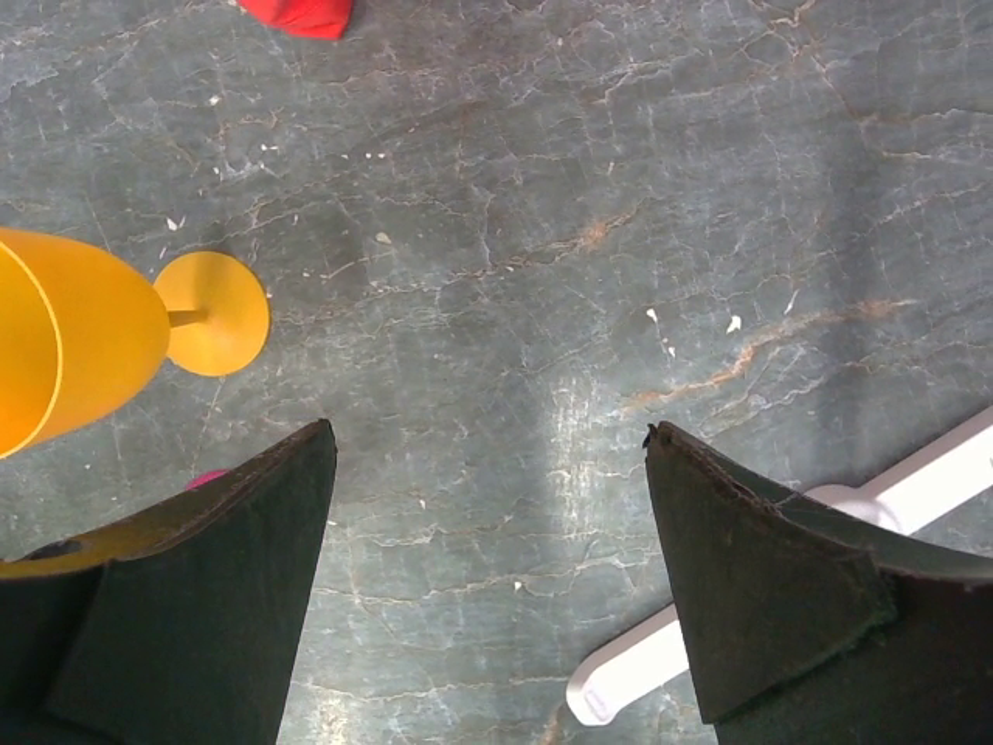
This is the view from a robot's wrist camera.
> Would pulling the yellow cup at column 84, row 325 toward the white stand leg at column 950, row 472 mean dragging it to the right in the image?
yes
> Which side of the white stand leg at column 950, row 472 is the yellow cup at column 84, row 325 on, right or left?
left
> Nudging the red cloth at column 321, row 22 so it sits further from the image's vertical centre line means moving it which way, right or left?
left
